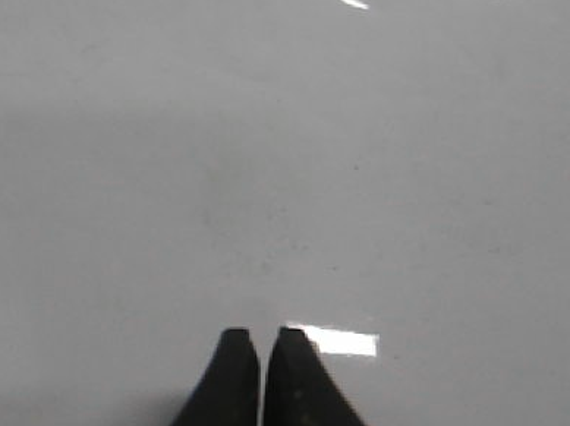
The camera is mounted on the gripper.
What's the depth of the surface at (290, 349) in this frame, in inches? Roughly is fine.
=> Roughly 4 in
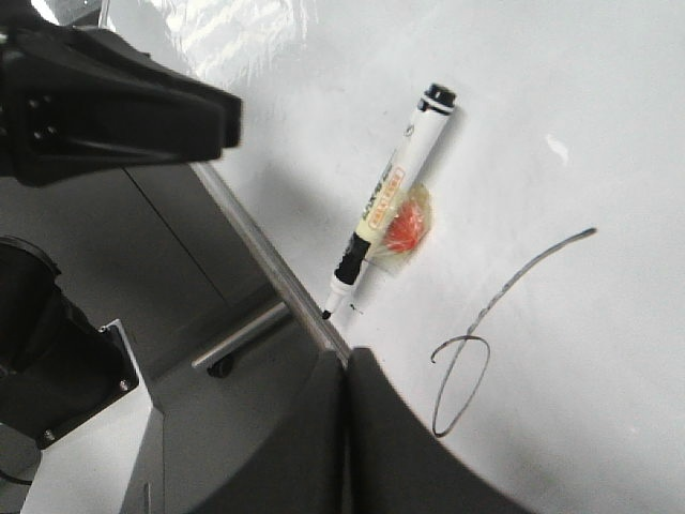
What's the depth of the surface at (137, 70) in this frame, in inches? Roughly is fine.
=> Roughly 8 in
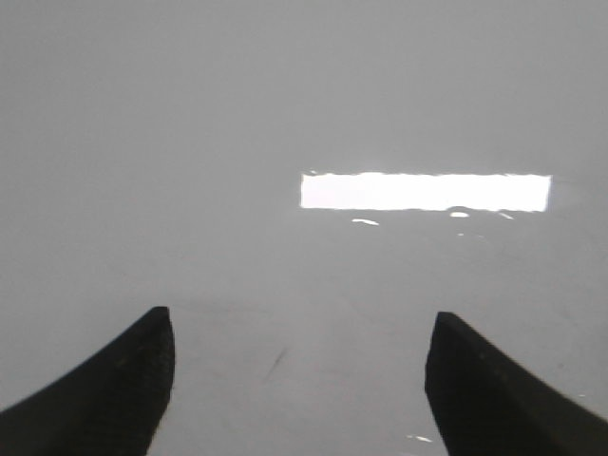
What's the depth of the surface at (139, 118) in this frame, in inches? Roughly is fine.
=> Roughly 9 in
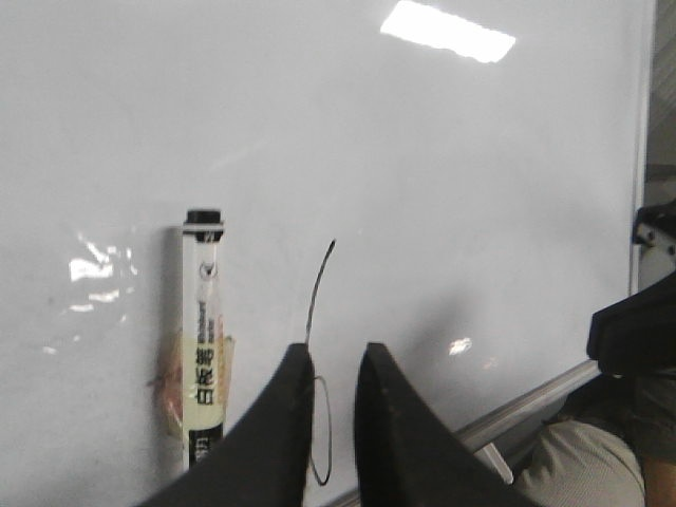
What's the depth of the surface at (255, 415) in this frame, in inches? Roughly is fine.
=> Roughly 3 in
